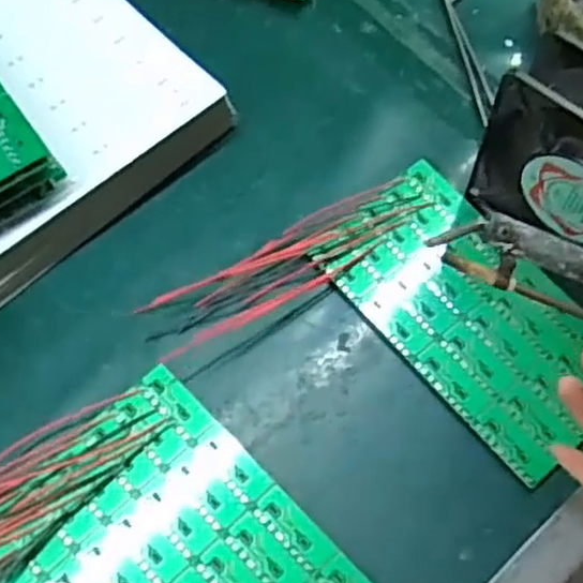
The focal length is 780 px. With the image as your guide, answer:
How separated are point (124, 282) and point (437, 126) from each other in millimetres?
228

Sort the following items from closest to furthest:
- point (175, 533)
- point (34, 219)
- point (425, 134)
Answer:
point (175, 533), point (34, 219), point (425, 134)

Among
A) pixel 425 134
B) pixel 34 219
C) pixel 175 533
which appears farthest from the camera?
pixel 425 134

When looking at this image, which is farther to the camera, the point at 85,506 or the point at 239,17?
the point at 239,17

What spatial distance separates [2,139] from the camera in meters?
0.428

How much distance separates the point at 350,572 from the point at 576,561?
0.383ft

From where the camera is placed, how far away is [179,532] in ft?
1.333

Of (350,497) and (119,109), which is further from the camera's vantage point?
(119,109)

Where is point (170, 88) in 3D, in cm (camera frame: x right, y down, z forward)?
(-7.4, -12.4, 48.5)

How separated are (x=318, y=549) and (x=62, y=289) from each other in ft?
0.696

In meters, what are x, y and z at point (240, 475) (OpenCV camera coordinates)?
(-0.028, 0.100, 0.418)

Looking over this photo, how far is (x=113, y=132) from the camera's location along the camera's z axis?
1.554 feet

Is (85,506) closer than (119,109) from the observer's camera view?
Yes

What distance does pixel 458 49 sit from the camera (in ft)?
1.763

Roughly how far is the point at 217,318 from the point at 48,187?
12.0 cm

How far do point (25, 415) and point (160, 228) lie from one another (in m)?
0.137

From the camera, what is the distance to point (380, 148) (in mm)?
513

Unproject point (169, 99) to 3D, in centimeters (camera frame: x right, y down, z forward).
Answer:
(-7.4, -11.7, 48.1)

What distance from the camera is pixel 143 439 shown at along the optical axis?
42.7 cm

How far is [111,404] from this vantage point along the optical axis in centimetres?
43.6

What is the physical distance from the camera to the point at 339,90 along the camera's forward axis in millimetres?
530

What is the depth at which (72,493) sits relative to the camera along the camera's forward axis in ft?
1.362

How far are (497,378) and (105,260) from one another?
24.3cm
